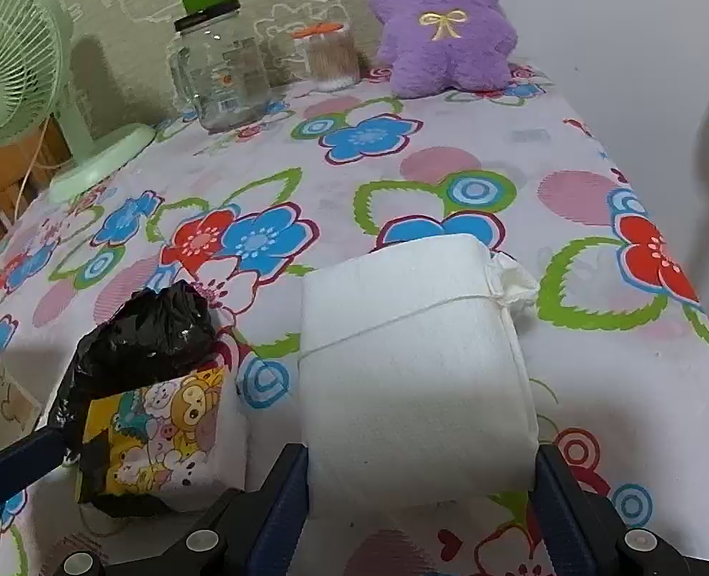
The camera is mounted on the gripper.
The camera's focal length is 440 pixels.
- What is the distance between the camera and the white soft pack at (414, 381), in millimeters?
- About 117 millimeters from the camera.
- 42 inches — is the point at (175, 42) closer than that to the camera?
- yep
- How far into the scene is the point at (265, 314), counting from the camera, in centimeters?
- 22.0 centimeters.
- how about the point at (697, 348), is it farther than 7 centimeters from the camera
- yep
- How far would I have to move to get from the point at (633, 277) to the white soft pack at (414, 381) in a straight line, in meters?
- It's about 0.138 meters.
